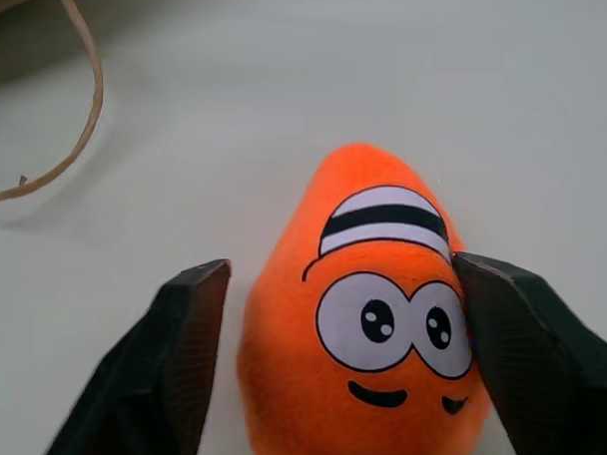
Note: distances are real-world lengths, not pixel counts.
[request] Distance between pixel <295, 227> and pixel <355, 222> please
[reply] approx. 0.7 inches
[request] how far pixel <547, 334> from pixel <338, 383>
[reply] approx. 1.5 inches
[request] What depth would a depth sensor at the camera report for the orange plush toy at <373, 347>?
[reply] approx. 3.2 inches
